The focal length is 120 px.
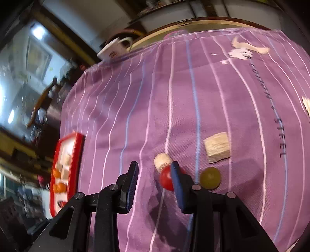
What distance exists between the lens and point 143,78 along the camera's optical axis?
0.885 feet

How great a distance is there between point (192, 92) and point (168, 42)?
9.72 inches

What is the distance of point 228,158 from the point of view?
0.394 ft

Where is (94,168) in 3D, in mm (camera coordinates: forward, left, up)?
(229, 128, -75)

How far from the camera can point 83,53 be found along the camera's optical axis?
1.189 meters

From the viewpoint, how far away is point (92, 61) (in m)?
1.341

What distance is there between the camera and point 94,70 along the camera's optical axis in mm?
376

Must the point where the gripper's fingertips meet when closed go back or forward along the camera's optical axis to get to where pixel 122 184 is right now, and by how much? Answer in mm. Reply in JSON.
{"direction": "back", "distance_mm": 48}

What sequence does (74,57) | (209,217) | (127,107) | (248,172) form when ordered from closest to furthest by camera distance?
(209,217), (248,172), (127,107), (74,57)

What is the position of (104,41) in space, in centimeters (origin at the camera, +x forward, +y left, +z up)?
(129.0, 73.6, 139.0)

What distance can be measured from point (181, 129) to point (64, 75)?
61.50 inches

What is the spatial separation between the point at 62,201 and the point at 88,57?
1788 millimetres

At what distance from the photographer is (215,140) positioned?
11.9cm

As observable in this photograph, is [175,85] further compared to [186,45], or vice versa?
[186,45]

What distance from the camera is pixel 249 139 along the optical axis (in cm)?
11.1

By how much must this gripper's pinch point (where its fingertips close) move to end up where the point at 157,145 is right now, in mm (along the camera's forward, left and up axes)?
(46, -6, 20)

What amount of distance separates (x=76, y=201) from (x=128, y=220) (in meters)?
0.124

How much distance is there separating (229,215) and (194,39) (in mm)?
391

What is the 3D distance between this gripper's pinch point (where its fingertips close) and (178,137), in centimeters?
5.9

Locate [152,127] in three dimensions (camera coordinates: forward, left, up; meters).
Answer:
(0.192, 0.001, 0.010)

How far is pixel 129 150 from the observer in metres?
0.198

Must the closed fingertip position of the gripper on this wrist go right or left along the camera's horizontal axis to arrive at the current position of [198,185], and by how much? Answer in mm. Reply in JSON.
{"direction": "right", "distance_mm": 32}

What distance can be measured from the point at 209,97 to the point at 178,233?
0.197 meters

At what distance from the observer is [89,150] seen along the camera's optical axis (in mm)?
260

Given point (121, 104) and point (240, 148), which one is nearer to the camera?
point (240, 148)

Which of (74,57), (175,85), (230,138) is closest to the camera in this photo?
(230,138)

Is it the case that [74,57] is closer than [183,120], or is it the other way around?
[183,120]
